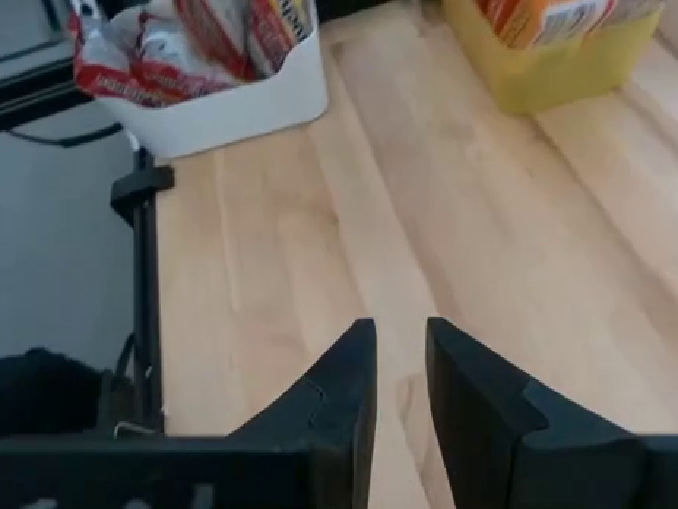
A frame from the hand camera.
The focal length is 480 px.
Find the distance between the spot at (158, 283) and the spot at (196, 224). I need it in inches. My estimate is 2.3 in.
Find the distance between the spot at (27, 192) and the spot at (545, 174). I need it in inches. My estimate is 77.9 in.
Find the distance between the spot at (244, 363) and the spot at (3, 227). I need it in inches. My estimate is 71.3 in.
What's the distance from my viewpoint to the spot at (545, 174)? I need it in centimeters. Somewhere near 35.5 cm.
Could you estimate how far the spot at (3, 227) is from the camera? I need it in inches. 68.2 in, roughly.
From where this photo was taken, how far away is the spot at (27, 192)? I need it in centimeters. 181.5 cm or so.
